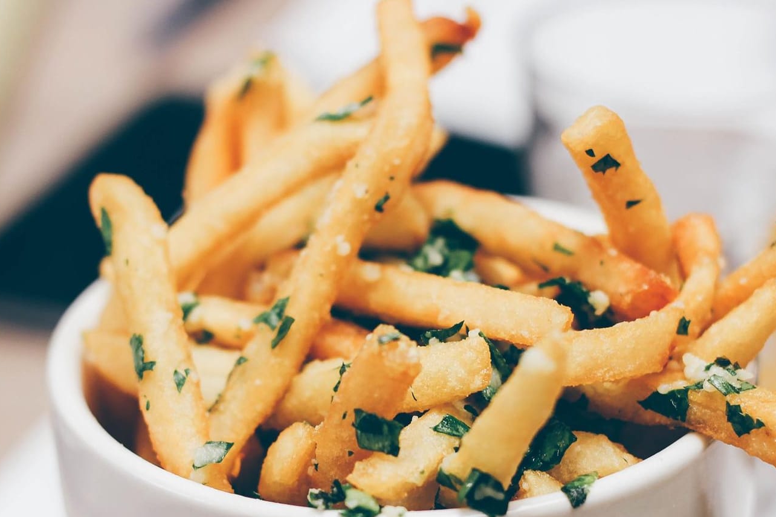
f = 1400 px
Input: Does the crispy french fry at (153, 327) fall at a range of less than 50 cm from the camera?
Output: yes
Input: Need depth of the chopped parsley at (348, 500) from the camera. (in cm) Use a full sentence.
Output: The distance between the camera and the chopped parsley at (348, 500) comes out to 20.7 cm.
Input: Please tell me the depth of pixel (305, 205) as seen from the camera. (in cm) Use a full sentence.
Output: Measured from the camera, pixel (305, 205) is 25.8 cm away.
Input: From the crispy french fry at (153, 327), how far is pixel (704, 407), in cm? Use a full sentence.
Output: A straight line from the crispy french fry at (153, 327) to pixel (704, 407) would be 9.1 cm long.
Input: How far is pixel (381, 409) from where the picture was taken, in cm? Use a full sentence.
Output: Pixel (381, 409) appears at a camera distance of 20.5 cm.
